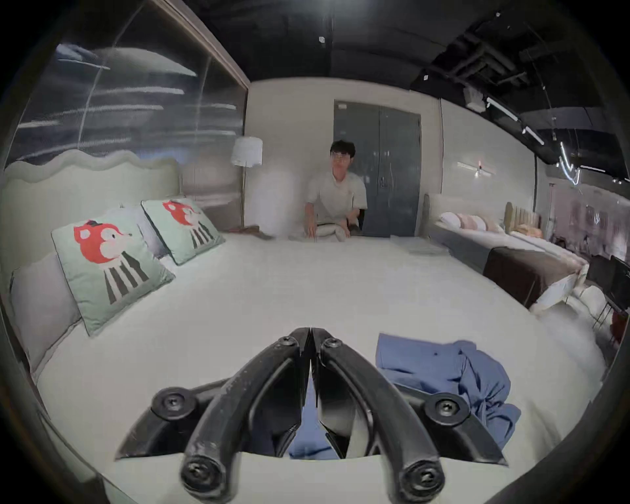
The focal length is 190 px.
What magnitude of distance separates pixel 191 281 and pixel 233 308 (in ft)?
0.877

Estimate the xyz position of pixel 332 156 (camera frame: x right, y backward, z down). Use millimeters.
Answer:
(132, -1304, -727)

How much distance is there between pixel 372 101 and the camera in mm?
2186

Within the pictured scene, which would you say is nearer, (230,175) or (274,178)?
(230,175)

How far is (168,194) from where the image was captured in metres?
1.058

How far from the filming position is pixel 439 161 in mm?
2436

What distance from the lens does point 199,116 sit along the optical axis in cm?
129.5

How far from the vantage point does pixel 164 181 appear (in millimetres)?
999

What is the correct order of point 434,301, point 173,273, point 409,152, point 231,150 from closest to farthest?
point 434,301 < point 173,273 < point 231,150 < point 409,152

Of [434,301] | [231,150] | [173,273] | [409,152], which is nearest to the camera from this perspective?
[434,301]

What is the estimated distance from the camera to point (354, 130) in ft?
7.759

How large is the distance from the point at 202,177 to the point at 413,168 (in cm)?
291.4

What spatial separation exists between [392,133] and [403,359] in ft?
10.045

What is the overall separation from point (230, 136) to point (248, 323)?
253.9cm

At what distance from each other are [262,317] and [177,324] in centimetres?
23.5

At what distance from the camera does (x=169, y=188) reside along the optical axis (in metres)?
1.057

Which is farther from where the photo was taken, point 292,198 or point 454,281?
point 292,198

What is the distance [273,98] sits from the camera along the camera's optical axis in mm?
2198

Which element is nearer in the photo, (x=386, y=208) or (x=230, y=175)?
(x=230, y=175)

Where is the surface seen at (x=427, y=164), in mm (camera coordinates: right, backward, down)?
(1815, -2469, -1421)

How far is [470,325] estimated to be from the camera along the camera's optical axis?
0.382 metres

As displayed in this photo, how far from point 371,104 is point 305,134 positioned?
3.789 feet

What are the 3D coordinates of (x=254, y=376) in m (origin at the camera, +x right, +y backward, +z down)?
(-0.025, -0.061, 0.050)
